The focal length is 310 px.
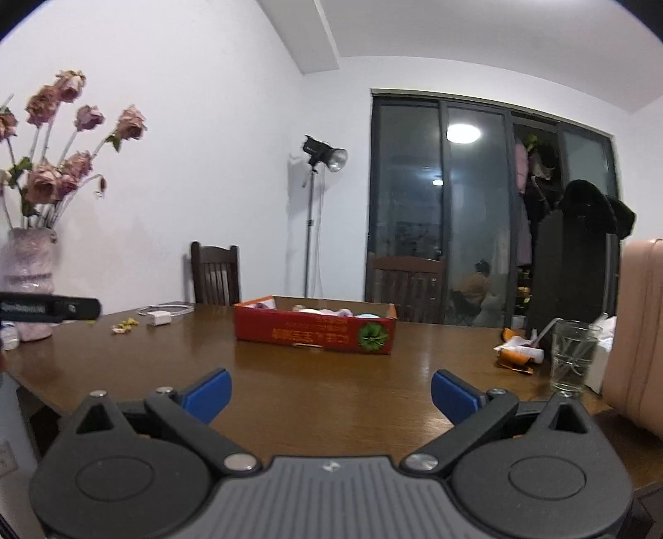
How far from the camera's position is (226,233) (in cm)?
144.3

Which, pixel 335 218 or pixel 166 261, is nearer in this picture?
pixel 166 261

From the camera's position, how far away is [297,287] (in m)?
2.343

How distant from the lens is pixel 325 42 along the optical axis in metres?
1.708

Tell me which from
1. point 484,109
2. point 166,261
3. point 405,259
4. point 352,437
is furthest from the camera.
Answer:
point 484,109

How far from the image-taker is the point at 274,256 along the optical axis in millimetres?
2103

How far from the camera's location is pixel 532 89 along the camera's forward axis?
175.6cm

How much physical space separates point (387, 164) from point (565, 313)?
6.748ft

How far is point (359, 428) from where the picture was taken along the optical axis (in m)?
0.306

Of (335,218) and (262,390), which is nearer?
(262,390)

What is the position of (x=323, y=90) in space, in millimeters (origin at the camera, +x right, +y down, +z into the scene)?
(-75, -1736, 2135)

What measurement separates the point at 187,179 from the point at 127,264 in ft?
1.494

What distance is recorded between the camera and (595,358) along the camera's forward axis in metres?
0.330

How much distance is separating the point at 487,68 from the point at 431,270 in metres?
2.032

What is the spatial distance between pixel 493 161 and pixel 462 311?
4.130 ft

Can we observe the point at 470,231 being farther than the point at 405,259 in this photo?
Yes

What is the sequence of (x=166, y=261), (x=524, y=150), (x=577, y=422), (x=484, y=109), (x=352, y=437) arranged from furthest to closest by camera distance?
(x=524, y=150) → (x=484, y=109) → (x=166, y=261) → (x=352, y=437) → (x=577, y=422)

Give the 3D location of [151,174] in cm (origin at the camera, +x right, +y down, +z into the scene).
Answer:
(-62.9, -43.5, 87.1)

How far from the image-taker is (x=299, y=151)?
86.35 inches

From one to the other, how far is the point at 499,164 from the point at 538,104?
748 millimetres

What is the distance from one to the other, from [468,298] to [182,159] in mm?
2130

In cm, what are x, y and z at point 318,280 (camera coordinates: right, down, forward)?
(-11.0, -14.1, 229.6)

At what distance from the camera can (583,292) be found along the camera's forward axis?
0.483 m
